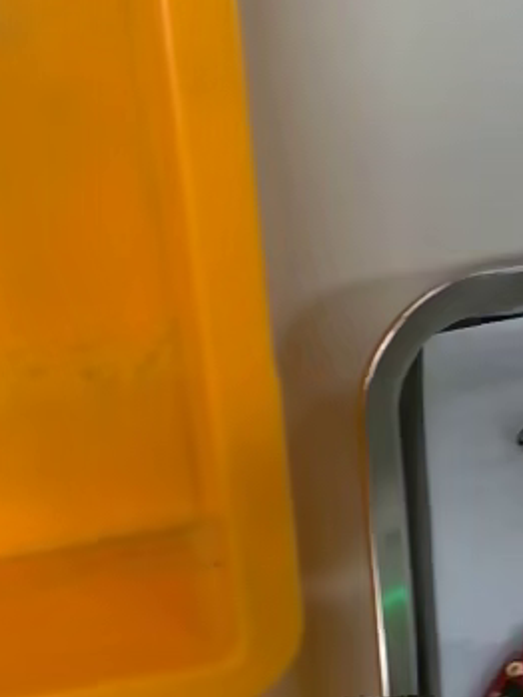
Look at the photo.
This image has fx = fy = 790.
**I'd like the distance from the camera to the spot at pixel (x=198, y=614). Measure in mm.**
Estimated at 223 mm.

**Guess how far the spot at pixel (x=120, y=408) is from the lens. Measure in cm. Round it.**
25 cm or so.

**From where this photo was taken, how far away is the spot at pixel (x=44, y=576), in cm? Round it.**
The spot at pixel (x=44, y=576) sits about 25 cm away.

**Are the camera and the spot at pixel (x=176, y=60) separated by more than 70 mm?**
yep

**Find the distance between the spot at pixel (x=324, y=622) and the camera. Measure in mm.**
It's roughly 285 mm from the lens.

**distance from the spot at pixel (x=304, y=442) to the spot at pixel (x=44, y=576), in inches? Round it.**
It comes to 4 in.

